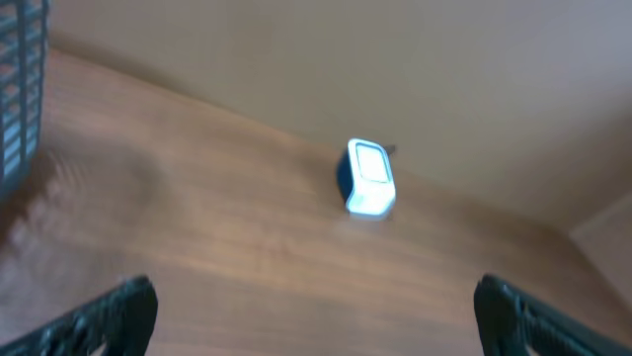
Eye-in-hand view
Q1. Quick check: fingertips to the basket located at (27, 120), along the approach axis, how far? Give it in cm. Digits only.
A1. 24.6

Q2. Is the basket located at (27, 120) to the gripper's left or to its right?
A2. left

